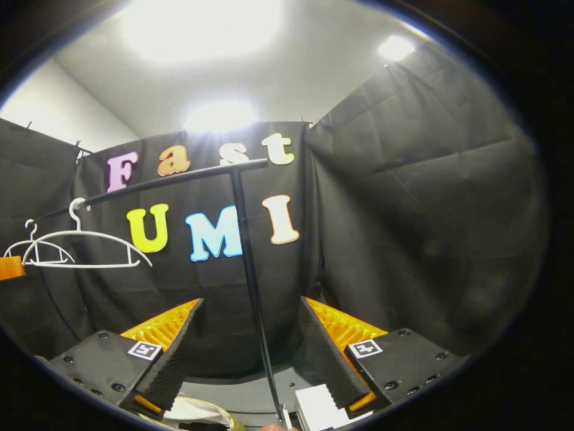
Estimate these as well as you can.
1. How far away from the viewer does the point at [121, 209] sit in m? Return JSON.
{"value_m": 0.897}
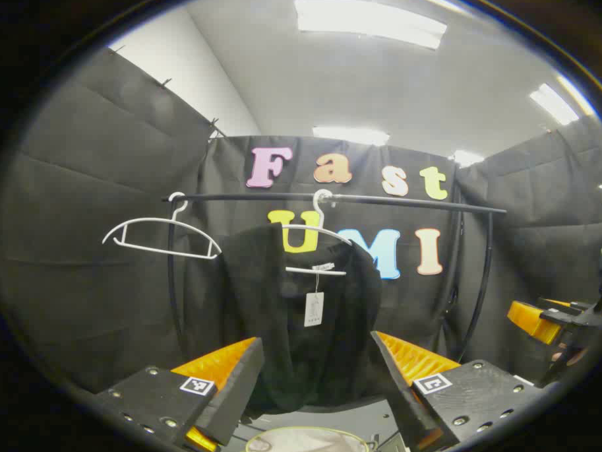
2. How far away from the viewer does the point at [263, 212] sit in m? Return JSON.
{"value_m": 1.270}
